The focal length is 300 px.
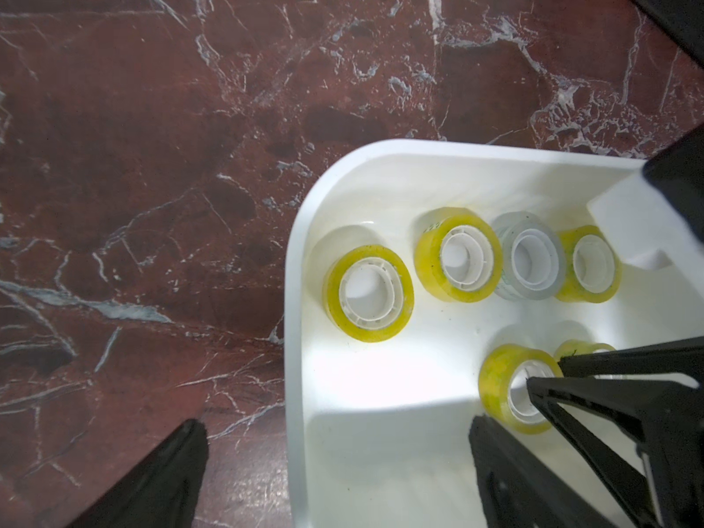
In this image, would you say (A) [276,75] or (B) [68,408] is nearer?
(B) [68,408]

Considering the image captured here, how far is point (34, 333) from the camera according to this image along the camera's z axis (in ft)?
0.430

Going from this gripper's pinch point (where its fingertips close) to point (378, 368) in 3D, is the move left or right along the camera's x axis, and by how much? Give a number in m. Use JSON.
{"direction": "right", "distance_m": 0.020}

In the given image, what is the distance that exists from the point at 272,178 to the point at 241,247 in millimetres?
41

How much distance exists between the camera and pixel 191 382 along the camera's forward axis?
0.486 feet

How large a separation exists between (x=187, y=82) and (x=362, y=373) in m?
0.181

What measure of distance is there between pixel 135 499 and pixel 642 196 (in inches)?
6.39

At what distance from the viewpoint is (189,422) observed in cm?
8.8

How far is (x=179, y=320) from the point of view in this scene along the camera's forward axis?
0.149 meters

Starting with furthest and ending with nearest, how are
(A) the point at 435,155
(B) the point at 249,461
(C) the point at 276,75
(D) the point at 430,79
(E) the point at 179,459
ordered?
(D) the point at 430,79, (C) the point at 276,75, (B) the point at 249,461, (A) the point at 435,155, (E) the point at 179,459

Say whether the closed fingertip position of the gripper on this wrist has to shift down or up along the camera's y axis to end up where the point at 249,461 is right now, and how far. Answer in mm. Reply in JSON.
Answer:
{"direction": "down", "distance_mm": 47}

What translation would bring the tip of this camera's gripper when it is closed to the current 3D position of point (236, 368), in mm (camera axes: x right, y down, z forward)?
(-57, 2, 59)

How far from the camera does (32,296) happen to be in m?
0.132

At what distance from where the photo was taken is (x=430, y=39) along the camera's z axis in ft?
0.673

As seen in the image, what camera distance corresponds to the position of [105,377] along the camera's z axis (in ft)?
0.452

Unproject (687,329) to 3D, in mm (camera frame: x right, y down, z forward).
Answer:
(199, 36, 187)

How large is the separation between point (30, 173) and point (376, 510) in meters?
0.230

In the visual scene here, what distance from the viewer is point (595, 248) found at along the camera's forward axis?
208 millimetres

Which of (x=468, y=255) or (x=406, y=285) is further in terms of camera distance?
(x=468, y=255)

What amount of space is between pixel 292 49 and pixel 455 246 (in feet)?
0.493

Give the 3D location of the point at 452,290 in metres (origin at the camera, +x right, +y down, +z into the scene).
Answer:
(0.056, 0.014, 0.171)

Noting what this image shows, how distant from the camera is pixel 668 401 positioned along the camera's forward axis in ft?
0.353

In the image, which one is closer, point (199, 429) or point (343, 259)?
point (199, 429)

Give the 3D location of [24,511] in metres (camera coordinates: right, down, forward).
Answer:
(-0.146, 0.104, 0.125)

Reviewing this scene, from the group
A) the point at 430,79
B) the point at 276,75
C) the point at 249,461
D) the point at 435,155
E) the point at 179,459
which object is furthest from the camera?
the point at 430,79

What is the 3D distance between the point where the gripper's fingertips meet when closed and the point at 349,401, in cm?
7.5

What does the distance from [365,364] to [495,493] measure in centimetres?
9.2
